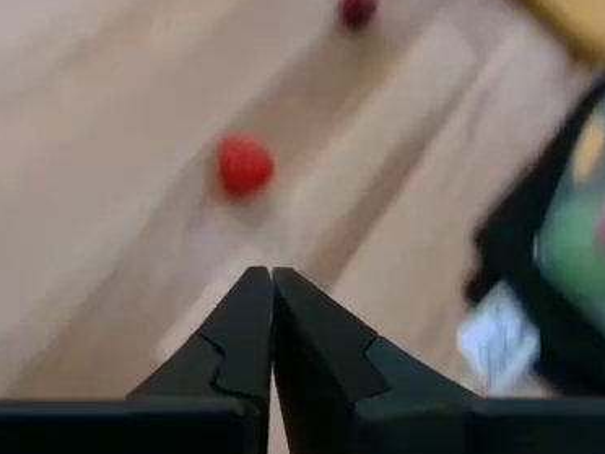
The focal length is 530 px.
Could you tell me the width of the red berry near (244, 157)?
Answer:
~0.9 in
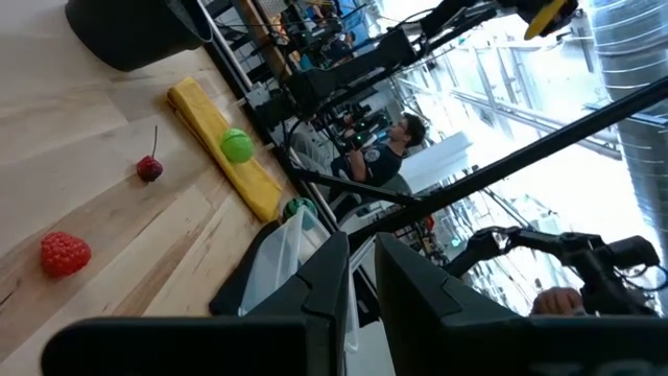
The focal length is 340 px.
Could you tell me the width of the green ball near (237, 147)?
Answer:
~1.8 in
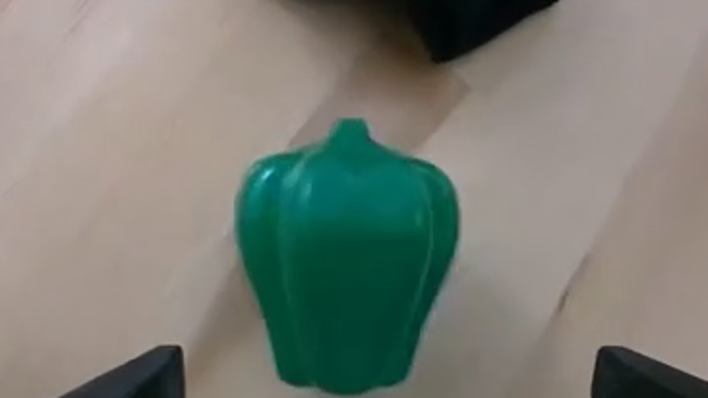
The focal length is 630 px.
Could you tell me the width of the green toy pepper near (345, 205)?
Answer:
~1.7 in
